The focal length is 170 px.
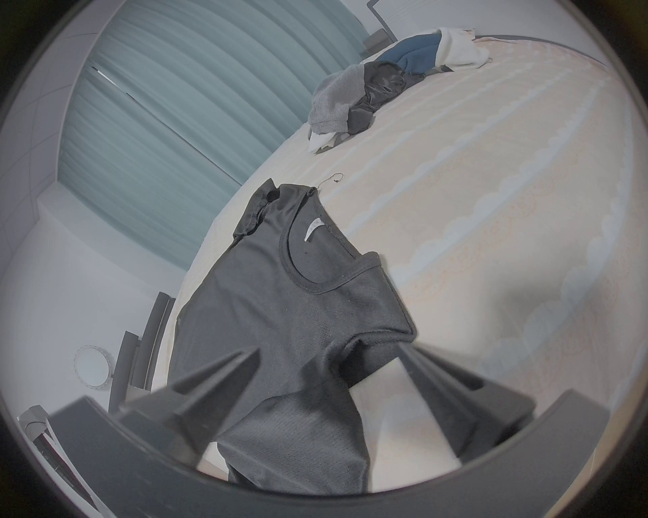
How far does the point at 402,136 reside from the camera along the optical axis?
0.622 ft

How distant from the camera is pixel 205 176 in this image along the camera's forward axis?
1.341 m

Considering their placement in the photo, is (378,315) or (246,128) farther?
(246,128)

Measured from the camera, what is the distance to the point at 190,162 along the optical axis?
1213mm

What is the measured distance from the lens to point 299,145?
0.566 m

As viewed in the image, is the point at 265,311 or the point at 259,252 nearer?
the point at 265,311

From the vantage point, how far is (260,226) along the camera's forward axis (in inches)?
13.37

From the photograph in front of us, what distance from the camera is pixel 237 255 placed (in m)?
0.343

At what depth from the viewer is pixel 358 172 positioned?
0.690ft

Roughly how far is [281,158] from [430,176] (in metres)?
0.676

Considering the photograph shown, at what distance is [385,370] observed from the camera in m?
0.086

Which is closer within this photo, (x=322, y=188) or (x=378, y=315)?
(x=378, y=315)

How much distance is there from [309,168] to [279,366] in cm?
34.3

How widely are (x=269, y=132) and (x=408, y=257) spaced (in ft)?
5.210

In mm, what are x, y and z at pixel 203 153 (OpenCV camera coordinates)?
(-1055, -923, 1199)

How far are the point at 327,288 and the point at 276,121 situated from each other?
156.4 cm

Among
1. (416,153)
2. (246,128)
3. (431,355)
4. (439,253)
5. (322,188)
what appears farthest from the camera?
(246,128)

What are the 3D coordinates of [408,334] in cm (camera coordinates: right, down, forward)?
(4.8, 4.3, 8.8)

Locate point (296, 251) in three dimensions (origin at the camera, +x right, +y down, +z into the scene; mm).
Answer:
(-31, -9, 202)

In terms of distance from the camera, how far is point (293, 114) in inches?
44.57

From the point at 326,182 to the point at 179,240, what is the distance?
92.72 inches

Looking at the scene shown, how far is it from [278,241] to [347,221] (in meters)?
0.114

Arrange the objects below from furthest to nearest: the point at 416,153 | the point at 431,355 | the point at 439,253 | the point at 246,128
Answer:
the point at 246,128
the point at 416,153
the point at 439,253
the point at 431,355
